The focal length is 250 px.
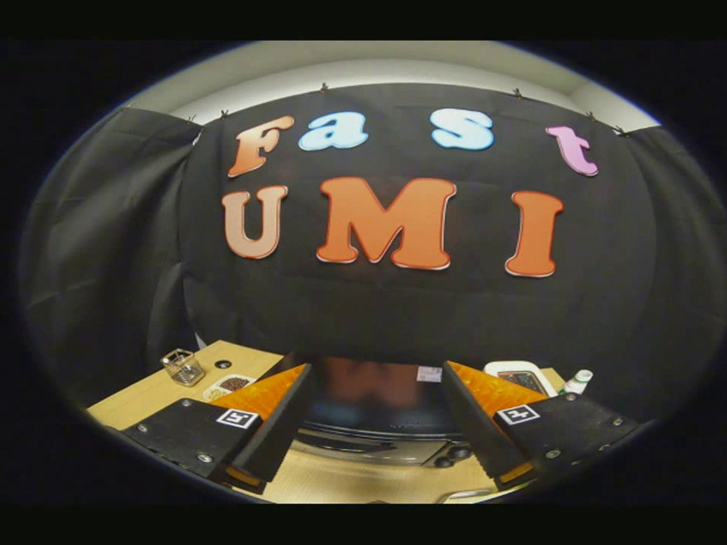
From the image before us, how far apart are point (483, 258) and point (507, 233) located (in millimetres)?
90

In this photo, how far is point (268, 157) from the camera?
1.996ft

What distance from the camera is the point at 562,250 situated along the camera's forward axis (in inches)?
18.42

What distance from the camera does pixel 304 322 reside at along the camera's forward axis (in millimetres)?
679

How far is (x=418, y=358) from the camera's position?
612 mm

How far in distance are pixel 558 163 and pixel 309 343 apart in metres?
0.90

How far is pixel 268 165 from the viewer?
612 millimetres

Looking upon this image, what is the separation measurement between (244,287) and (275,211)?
0.29 m

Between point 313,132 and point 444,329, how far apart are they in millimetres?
688

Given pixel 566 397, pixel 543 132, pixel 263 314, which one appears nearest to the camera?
pixel 566 397

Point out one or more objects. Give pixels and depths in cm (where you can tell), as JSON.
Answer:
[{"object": "shallow dish", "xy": [228, 386]}, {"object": "small bottle", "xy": [577, 381]}, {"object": "small clear glass container", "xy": [182, 367]}, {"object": "white-edged gadget", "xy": [521, 377]}, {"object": "table", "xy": [144, 401]}, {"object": "toaster oven", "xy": [375, 424], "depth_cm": 28.8}]

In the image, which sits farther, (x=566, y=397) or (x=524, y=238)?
(x=524, y=238)

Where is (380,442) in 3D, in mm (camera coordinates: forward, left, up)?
(256, -19, -259)

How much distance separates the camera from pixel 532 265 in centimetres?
49.7

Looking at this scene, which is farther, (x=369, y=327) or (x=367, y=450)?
(x=369, y=327)

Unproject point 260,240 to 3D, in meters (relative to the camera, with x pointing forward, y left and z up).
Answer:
(0.666, 0.297, 0.108)

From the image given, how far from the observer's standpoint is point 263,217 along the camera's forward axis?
0.65 m

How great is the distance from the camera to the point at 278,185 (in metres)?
0.62
